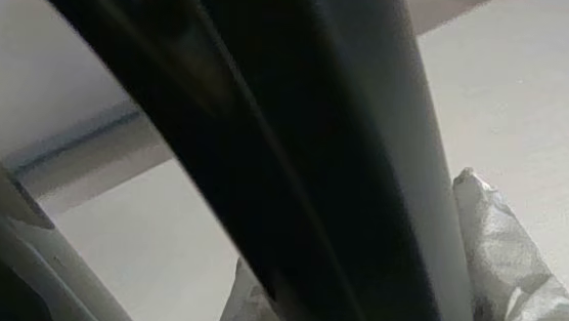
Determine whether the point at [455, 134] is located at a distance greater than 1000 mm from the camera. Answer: no
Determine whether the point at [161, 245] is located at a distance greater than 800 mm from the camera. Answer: no
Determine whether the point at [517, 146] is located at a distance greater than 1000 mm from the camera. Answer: no
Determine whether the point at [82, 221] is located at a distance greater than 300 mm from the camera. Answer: yes
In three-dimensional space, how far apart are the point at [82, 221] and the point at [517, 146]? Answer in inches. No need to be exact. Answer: 14 in
